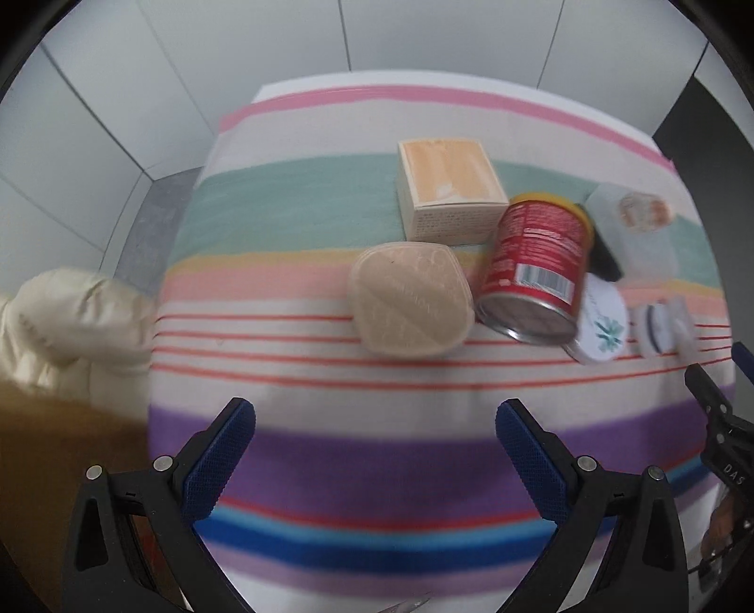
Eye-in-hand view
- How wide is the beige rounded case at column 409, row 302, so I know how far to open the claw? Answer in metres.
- 0.07 m
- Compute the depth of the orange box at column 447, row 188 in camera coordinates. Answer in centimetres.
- 12 cm
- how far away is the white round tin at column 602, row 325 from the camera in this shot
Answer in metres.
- 0.13 m
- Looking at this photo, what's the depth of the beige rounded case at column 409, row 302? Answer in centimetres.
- 15 cm
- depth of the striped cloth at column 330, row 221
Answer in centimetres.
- 17 cm
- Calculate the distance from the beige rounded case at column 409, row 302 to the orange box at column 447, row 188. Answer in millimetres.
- 63 mm
